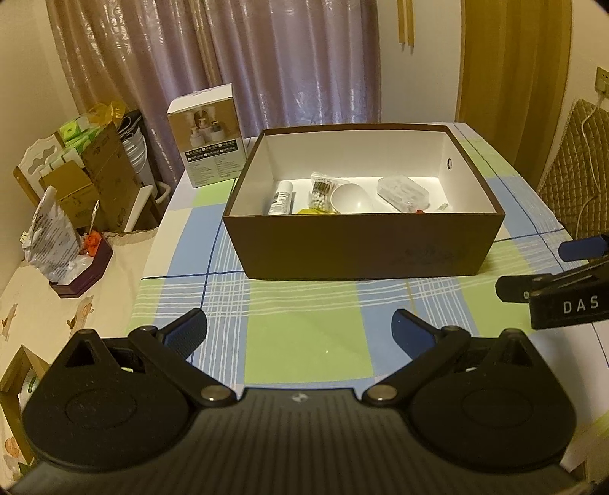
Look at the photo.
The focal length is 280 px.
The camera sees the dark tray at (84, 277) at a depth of 30.2 inches.
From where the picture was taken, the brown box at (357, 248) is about 13.0 inches away.
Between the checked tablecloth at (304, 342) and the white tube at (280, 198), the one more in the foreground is the checked tablecloth.
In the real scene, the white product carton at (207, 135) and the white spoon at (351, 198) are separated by 11.9 inches, point to point.
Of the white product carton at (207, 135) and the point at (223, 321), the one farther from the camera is the white product carton at (207, 135).
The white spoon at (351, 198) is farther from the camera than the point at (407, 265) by 4.9 inches.
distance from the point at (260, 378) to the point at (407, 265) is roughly 9.0 inches
